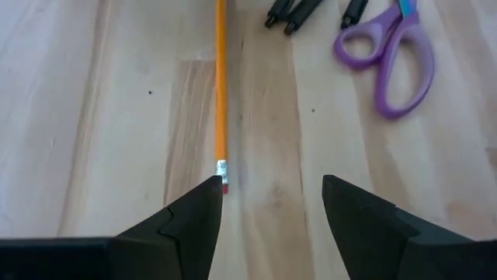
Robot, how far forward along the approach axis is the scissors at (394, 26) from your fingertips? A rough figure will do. 0.12 m
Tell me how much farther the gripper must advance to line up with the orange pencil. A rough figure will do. 0.08 m
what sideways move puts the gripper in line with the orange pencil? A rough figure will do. left: 0.03 m
